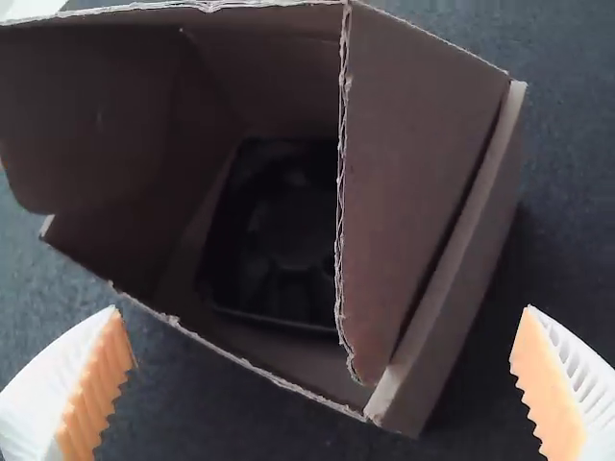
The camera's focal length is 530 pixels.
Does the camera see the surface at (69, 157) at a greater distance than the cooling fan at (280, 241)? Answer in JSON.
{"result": false}
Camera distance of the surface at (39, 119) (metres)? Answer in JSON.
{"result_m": 0.186}
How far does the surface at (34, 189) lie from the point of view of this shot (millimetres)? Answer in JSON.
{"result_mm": 195}
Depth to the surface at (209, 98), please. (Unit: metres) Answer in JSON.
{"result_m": 0.276}
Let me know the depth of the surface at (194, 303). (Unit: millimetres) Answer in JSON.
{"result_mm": 277}
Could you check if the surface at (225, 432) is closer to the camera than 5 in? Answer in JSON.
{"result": false}
